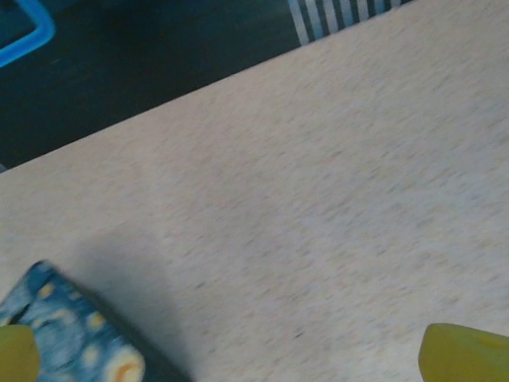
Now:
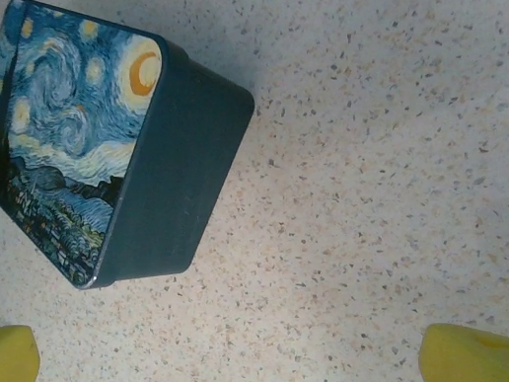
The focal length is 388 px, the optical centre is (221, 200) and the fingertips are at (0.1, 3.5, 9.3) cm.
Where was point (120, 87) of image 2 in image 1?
[107, 378]
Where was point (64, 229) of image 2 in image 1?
out of view
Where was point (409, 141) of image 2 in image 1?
out of view
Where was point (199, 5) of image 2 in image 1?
[164, 292]
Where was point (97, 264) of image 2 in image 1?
out of view
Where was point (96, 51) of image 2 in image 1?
[96, 341]
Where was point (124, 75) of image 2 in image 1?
[112, 371]
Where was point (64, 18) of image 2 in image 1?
[79, 302]
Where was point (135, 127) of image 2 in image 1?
out of view
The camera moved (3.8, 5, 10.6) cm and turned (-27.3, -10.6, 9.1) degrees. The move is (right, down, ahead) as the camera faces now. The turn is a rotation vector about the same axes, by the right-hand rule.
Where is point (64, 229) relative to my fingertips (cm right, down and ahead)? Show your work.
Same point in image 1: out of view, so can't triangulate
Depth ≈ 20.3 cm
Right of the camera = (x − centre x) × depth / focal length = (64 − 221) × 20.3 / 388 = -8.2 cm
Down from the camera = (y − centre y) × depth / focal length = (229 − 200) × 20.3 / 388 = 1.5 cm
From the fingertips = (right, down, depth) − fingertips = (-8.2, 1.5, 20.3) − (0.1, 3.5, 9.3) = (-8.3, -2.0, 11.0) cm
Between the fingers? no
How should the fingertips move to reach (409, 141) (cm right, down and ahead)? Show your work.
Same point in image 1: out of view, so can't triangulate
Depth ≈ 17.5 cm
Right of the camera = (x − centre x) × depth / focal length = (409 − 221) × 17.5 / 388 = 8.5 cm
Down from the camera = (y − centre y) × depth / focal length = (141 − 200) × 17.5 / 388 = -2.7 cm
From the fingertips = (right, down, depth) − fingertips = (8.5, -2.7, 17.5) − (0.1, 3.5, 9.3) = (8.4, -6.2, 8.2) cm
Between the fingers? no
